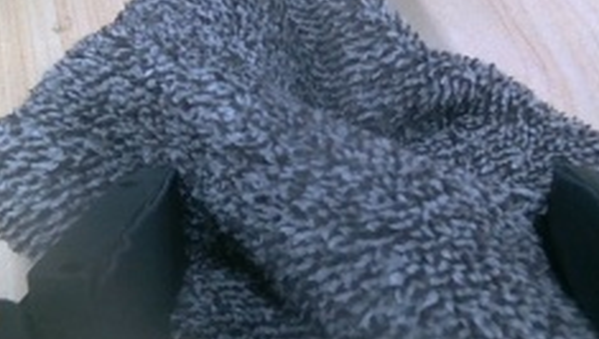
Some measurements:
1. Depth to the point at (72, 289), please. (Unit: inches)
around 2.6 inches
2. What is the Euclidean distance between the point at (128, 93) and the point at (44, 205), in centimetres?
around 2.4 centimetres
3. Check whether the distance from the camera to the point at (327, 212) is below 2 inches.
no
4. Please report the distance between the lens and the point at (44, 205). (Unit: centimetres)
around 9.4 centimetres
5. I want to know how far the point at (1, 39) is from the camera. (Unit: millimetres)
around 163 millimetres
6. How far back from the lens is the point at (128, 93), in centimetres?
around 9.6 centimetres
